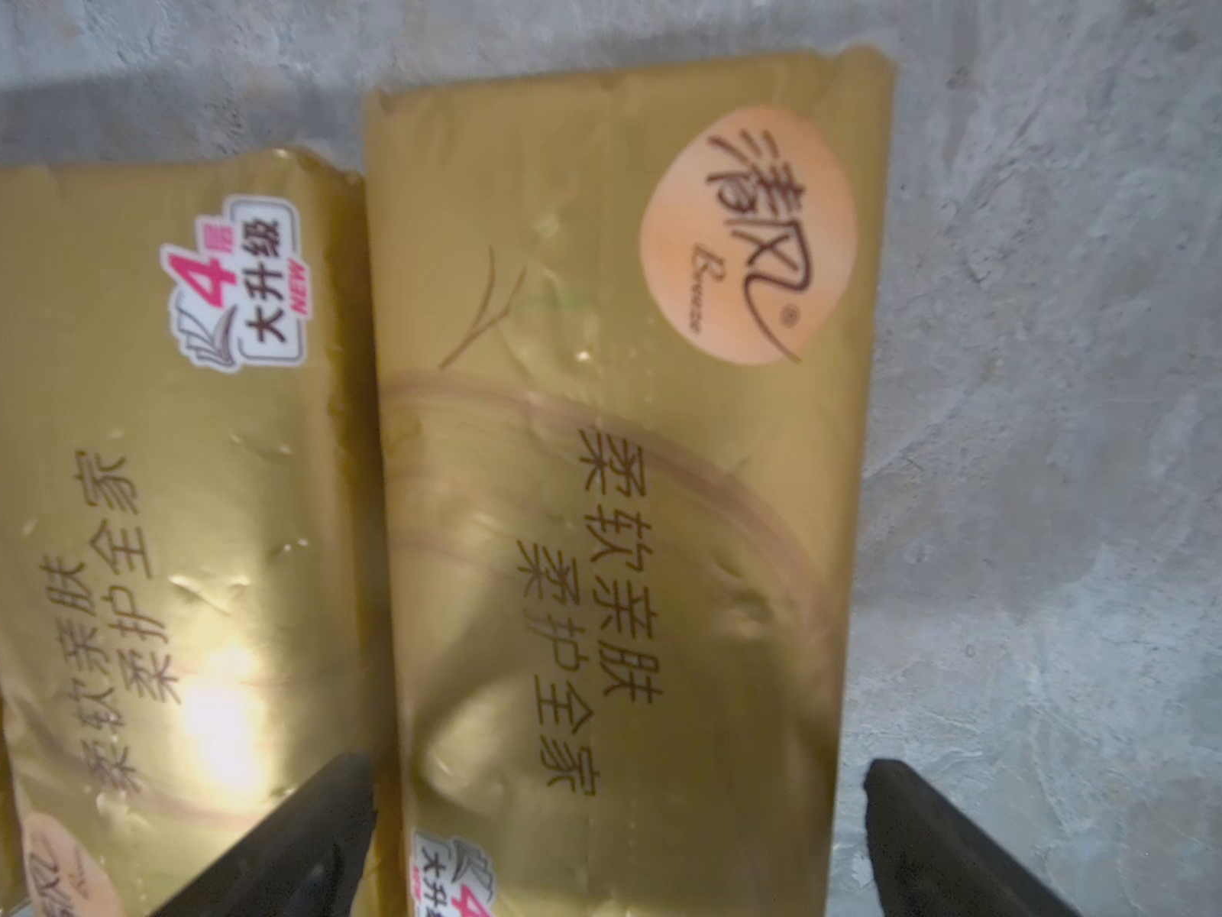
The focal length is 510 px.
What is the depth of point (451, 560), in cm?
8.5
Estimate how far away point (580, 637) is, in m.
0.084
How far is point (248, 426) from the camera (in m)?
0.087
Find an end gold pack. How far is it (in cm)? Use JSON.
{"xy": [625, 231], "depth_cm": 7.4}
